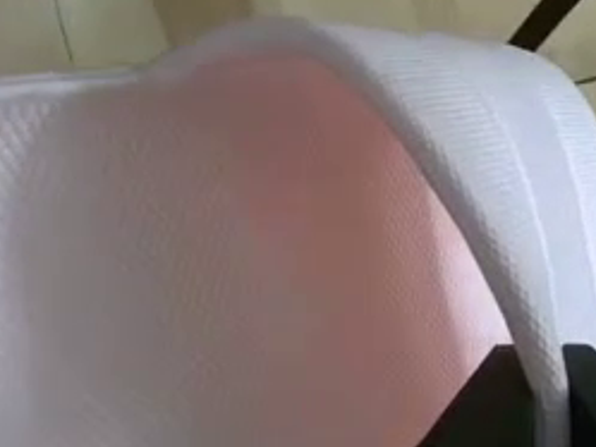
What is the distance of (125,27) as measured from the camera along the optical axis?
14.61 inches

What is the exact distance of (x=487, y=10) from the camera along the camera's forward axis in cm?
39.9

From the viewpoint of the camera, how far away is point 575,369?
9.2 cm

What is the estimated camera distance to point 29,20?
1.201 feet

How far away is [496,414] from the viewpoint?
0.079 metres

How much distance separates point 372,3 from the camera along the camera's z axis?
391 mm
